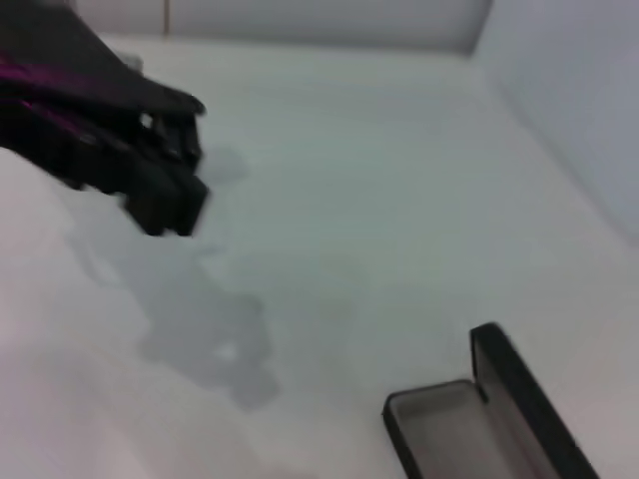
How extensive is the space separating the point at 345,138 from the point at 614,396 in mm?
325

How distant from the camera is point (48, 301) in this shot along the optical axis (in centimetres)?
38.7

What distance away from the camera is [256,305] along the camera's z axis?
0.423 m

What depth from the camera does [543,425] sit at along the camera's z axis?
30.8 cm

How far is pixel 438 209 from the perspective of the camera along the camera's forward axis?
54.5 cm

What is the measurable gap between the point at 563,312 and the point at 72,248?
1.221 ft

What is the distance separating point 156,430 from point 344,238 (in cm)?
21.6

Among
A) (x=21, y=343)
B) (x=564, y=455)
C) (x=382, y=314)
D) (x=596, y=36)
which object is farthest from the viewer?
(x=596, y=36)

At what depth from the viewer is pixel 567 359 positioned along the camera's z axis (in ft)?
1.473

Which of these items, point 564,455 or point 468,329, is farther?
point 468,329

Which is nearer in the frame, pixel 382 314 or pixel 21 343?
pixel 21 343

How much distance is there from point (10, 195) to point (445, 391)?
337mm

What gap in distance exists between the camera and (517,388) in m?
0.322

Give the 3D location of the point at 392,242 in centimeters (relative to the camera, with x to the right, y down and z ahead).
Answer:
(5.5, 0.1, 50.0)

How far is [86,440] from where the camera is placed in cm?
33.2

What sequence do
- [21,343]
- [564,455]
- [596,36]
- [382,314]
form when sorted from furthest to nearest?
[596,36] > [382,314] > [21,343] > [564,455]

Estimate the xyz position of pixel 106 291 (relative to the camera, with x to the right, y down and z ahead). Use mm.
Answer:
(-146, 33, 402)

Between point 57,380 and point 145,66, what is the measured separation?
358 mm

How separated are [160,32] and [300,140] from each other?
8.81 inches

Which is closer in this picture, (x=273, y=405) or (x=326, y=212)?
(x=273, y=405)

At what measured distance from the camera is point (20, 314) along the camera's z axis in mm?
376

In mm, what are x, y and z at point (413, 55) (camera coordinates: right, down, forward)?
(108, -231, 752)

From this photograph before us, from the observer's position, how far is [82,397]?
1.141 ft
